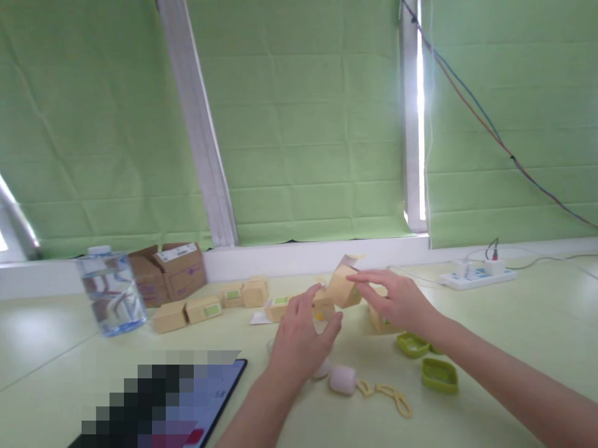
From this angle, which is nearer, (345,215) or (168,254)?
(168,254)

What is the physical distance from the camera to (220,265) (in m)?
0.822

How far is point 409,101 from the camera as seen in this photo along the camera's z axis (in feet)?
2.361

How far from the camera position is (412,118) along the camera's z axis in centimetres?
72.7

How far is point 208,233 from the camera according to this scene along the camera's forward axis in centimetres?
91.3

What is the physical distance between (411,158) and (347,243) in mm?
499

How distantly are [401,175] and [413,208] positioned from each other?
18.4 cm

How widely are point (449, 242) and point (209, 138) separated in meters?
1.008

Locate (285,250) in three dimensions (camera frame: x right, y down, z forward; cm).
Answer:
(-4.8, 13.5, 78.4)

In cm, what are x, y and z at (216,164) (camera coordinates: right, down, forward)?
(-29.9, -28.9, 80.2)

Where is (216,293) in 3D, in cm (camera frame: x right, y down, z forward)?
(-21.9, 24.9, 57.4)

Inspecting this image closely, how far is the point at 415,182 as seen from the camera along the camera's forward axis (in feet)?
2.470

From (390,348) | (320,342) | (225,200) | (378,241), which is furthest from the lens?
(225,200)

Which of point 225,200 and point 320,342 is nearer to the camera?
point 320,342

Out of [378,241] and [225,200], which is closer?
[378,241]

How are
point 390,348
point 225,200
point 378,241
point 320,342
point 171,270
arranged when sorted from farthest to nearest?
point 225,200
point 378,241
point 171,270
point 390,348
point 320,342

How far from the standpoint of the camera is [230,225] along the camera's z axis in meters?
0.840

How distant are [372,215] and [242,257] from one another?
1.875 feet

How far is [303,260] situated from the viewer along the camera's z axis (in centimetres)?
78.6

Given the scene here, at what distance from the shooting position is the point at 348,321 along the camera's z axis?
437 mm

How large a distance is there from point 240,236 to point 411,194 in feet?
2.442

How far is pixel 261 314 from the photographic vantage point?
1.603 ft

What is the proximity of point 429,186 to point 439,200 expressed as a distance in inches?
3.11
